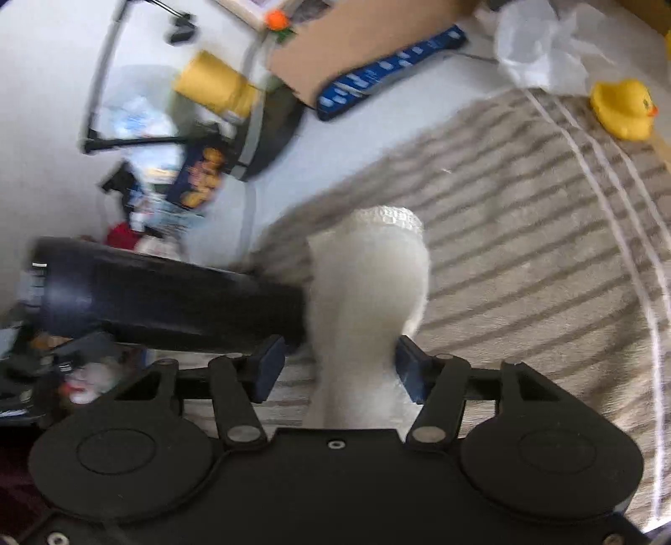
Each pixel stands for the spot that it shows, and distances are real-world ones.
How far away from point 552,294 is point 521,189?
7.1 cm

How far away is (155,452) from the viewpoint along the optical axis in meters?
0.044

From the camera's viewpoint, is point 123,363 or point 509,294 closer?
point 509,294

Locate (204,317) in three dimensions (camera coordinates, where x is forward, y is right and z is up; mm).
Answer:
(176, -80, -27)

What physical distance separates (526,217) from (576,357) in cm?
8.8

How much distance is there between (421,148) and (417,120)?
3.9cm

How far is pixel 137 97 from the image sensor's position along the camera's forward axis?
0.308 meters

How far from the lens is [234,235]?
1.281ft

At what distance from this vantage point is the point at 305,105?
36.4cm

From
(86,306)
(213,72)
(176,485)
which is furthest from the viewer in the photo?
(213,72)

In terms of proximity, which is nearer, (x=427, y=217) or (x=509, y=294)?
(x=509, y=294)

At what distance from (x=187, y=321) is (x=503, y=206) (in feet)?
0.677

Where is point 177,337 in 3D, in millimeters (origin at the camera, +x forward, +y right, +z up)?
(166, -95, -39)

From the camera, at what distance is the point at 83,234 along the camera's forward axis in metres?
0.772

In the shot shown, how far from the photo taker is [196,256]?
1.472 feet

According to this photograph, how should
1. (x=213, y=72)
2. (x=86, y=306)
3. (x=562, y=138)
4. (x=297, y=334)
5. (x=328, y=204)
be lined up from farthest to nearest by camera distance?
(x=213, y=72)
(x=328, y=204)
(x=297, y=334)
(x=562, y=138)
(x=86, y=306)

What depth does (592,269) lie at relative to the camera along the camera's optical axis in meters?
0.130

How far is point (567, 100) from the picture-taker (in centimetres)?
15.3

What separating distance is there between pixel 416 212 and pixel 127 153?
0.435m

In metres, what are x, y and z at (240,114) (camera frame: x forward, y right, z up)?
(0.447, -0.159, 0.259)

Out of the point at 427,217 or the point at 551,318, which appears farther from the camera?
the point at 427,217

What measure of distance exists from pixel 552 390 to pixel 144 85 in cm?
51.5

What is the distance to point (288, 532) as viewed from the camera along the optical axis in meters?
0.033
